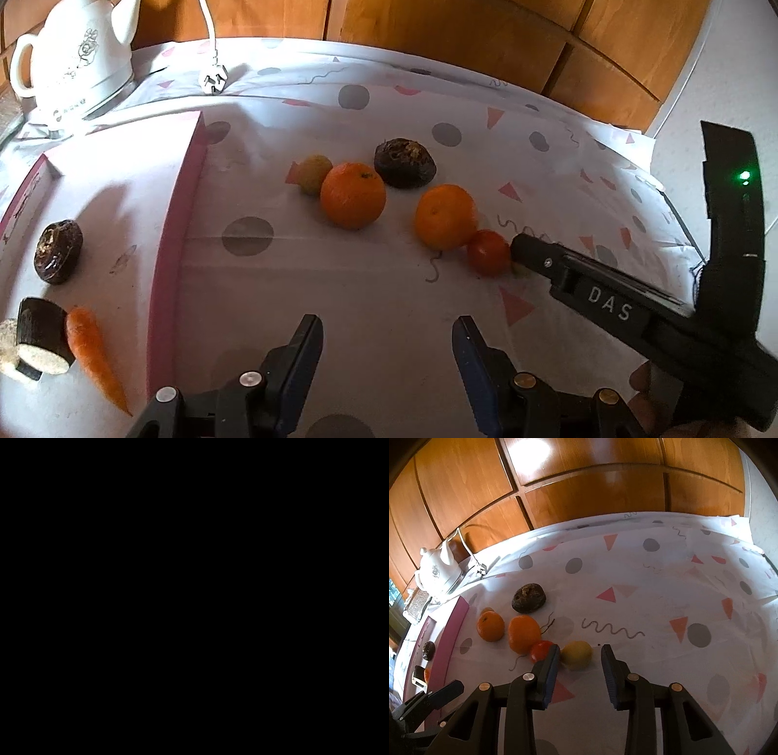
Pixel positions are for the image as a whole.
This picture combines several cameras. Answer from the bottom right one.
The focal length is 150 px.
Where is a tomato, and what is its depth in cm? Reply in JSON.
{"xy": [541, 650], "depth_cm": 12.8}
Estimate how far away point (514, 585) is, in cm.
24.4
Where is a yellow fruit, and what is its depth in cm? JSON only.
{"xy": [577, 655], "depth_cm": 12.1}
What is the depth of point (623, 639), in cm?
14.2
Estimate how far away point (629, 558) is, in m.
0.219
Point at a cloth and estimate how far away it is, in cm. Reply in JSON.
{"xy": [656, 589], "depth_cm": 17.2}
